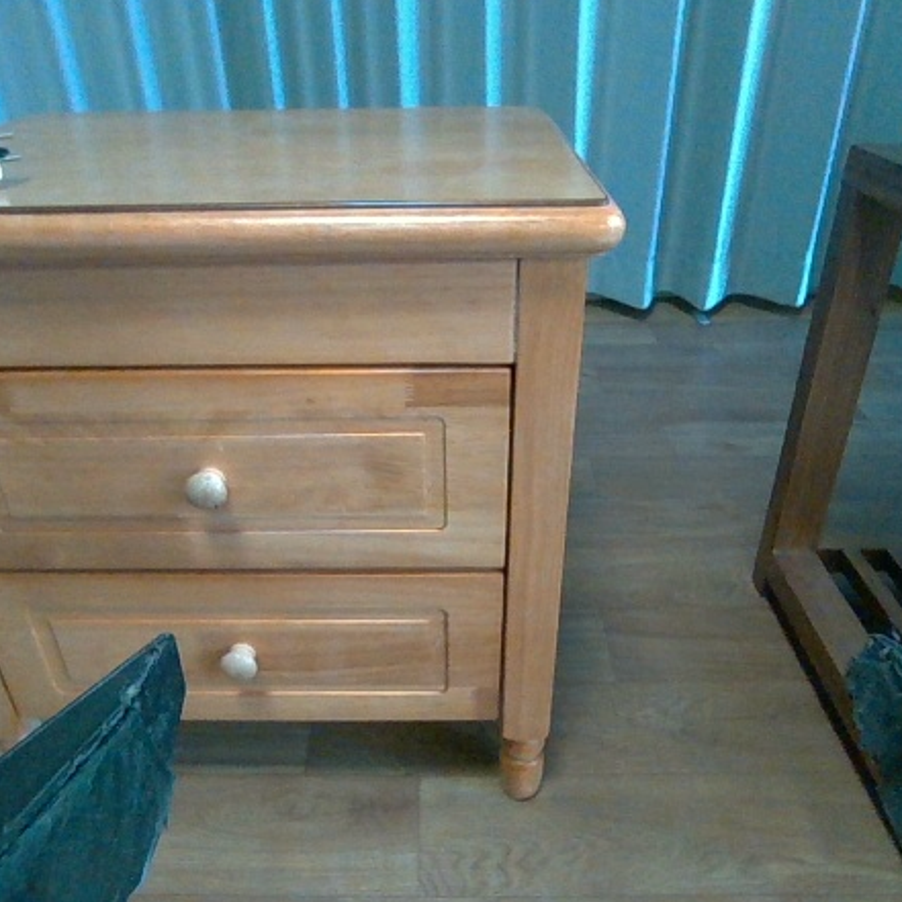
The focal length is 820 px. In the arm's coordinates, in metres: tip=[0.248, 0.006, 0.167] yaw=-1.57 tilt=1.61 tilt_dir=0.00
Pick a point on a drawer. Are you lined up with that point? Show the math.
Drawer: at (350, 467)
Going straight down, the gripper lands: below the image
Offset right in the image ≈ -0.066 m
Offset up in the image ≈ 0.365 m
Image right, in the arm's axes = (cos(yaw), sin(yaw)) = (cos(-1.57), sin(-1.57)) = (0.001, -1.000)
Image up, in the arm's axes = (-sin(yaw), cos(yaw)) = (1.000, 0.001)
Move = offset right × image right + offset up × image up = -0.066 × (0.001, -1.000) + 0.365 × (1.000, 0.001) = (0.365, 0.066) m
New position = tip + move = (0.248, 0.006) + (0.365, 0.066) = (0.613, 0.072) m
Length of the move = √(0.365² + 0.066²) = 0.371 m
Lined up (within 0.02 m)? 0.371 ≥ 0.02, so no
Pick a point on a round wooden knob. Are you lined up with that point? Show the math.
Round wooden knob: at (205, 487)
Going straight down, the gripper lands: below the image
Offset right in the image ≈ -0.152 m
Offset up in the image ≈ 0.349 m
Image right, in the arm's axes = (cos(yaw), sin(yaw)) = (cos(-1.57), sin(-1.57)) = (0.001, -1.000)
Image up, in the arm's axes = (-sin(yaw), cos(yaw)) = (1.000, 0.001)
Move = offset right × image right + offset up × image up = -0.152 × (0.001, -1.000) + 0.349 × (1.000, 0.001) = (0.349, 0.152) m
New position = tip + move = (0.248, 0.006) + (0.349, 0.152) = (0.597, 0.158) m
Length of the move = √(0.349² + 0.152²) = 0.381 m
Lined up (within 0.02 m)? 0.381 ≥ 0.02, so no
